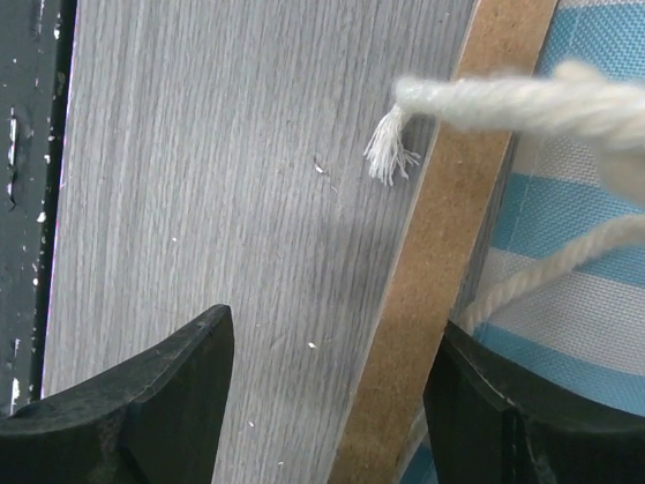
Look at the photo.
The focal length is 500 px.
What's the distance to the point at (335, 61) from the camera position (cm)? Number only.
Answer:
20.8
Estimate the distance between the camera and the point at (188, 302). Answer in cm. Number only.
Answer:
23.0
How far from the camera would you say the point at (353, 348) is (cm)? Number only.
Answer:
22.2
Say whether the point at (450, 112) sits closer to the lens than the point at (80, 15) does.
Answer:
Yes.
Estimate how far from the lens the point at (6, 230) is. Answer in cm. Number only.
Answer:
23.7
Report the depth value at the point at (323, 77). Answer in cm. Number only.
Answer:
20.9
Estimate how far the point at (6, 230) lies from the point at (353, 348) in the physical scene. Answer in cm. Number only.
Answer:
17.2
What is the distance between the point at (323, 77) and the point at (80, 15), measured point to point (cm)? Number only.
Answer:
11.0
